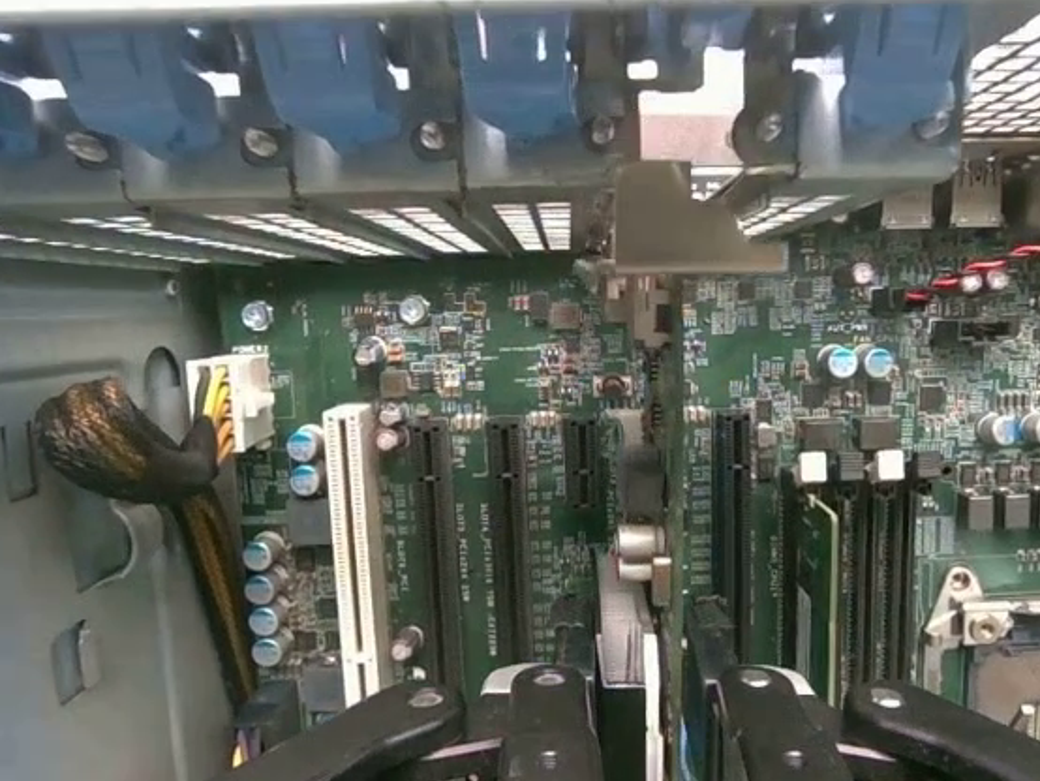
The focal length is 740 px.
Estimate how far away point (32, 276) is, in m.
0.138
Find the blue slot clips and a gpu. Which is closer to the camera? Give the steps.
Blue slot clips: at (517, 76), depth ≈ 7.6 cm
Gpu: at (637, 592), depth ≈ 15.0 cm
Compare the depths: 7.6 < 15.0
Closer to the camera: blue slot clips
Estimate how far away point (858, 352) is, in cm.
20.3
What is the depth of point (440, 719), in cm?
9.4
